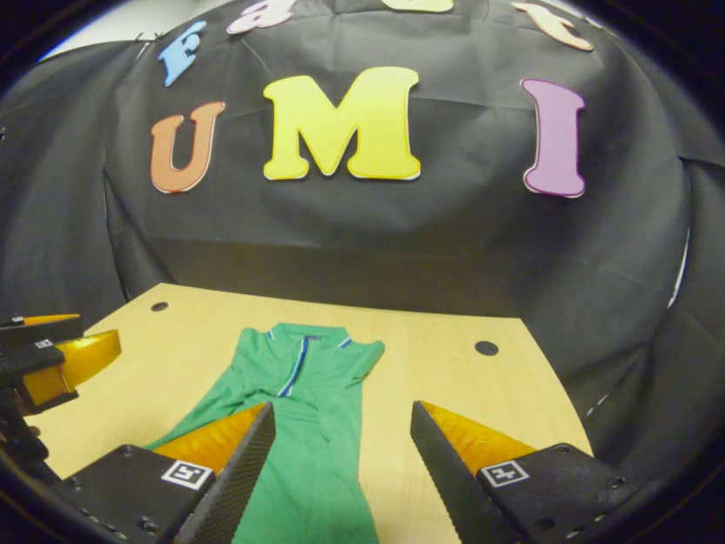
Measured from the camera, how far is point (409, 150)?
1.651ft

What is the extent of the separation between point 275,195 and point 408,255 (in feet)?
1.098

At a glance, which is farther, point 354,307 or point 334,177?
point 354,307

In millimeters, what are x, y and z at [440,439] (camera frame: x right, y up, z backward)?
(36, -82, -98)

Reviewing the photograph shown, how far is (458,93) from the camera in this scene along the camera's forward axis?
0.438 meters

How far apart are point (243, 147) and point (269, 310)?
1.523 ft

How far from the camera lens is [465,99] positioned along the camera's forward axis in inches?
17.29

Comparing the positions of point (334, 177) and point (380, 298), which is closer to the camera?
point (334, 177)

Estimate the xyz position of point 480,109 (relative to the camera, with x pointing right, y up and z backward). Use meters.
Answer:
(0.247, 0.380, -0.439)

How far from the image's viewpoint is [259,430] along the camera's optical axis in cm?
10.8

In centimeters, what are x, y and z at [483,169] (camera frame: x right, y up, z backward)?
(24.3, 23.2, -48.1)

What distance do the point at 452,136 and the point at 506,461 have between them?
22.59 inches

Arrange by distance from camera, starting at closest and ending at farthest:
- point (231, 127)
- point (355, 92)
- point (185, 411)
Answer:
point (185, 411)
point (355, 92)
point (231, 127)

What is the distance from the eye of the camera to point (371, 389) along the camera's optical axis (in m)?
0.422

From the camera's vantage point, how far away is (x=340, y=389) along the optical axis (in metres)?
0.408

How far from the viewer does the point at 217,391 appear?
0.365m

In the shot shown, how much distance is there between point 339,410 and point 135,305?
69.1 cm

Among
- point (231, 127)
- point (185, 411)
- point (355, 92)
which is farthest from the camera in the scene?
point (231, 127)

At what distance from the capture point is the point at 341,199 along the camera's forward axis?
56.8 cm

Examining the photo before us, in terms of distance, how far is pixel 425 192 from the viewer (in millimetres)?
526

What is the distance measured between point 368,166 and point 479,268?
34.6 cm

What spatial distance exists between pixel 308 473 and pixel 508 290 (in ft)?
1.956

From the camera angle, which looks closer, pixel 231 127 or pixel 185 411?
pixel 185 411
